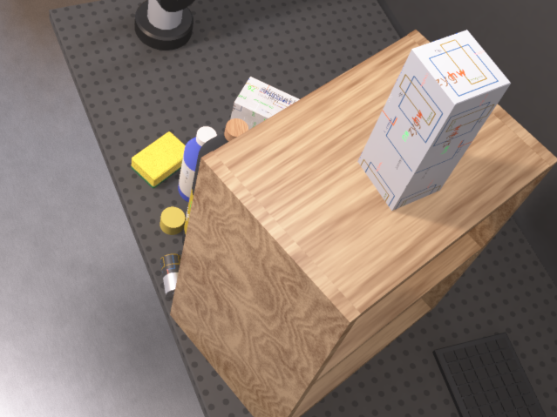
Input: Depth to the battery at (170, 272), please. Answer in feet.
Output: roughly 4.2 ft
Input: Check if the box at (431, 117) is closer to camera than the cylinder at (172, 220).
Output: yes
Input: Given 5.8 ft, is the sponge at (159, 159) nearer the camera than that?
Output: yes
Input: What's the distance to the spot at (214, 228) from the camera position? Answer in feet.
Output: roughly 3.3 ft
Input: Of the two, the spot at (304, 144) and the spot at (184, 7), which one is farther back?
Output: the spot at (184, 7)
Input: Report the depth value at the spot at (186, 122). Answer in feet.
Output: roughly 4.9 ft
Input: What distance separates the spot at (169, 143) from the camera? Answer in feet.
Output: roughly 4.7 ft
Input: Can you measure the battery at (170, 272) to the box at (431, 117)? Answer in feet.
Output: roughly 2.0 ft
